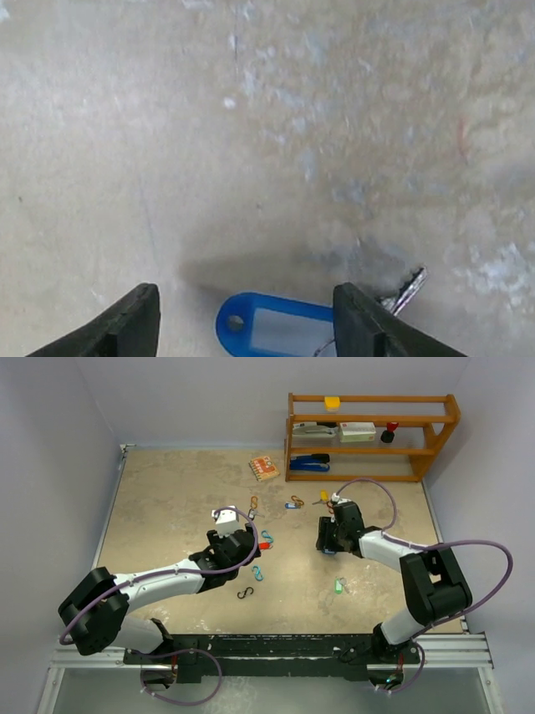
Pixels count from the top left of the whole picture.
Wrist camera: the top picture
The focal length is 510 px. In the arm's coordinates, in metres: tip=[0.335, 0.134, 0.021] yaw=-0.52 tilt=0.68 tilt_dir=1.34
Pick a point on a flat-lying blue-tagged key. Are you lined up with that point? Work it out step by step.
Flat-lying blue-tagged key: pixel (279, 331)
Going straight down, the gripper lands at: (251, 283)
Offset right in the picture ≈ 0.009 m
Offset up in the picture ≈ -0.016 m
Picture right, in the arm's axes = (cos(yaw), sin(yaw)) = (cos(-0.52), sin(-0.52)) = (0.868, -0.497)
Picture up, in the arm's axes = (-sin(yaw), cos(yaw)) = (0.497, 0.868)
Move = offset right · picture right + offset up · picture up = 0.009 · (0.868, -0.497) + (-0.016) · (0.497, 0.868) = (0.000, -0.018) m
New position = tip + move = (0.335, 0.134) + (0.000, -0.018) = (0.335, 0.116) m
Length of the move = √(0.000² + (-0.018)²) = 0.018 m
Lined up (within 0.02 m)? 0.018 < 0.02, so yes
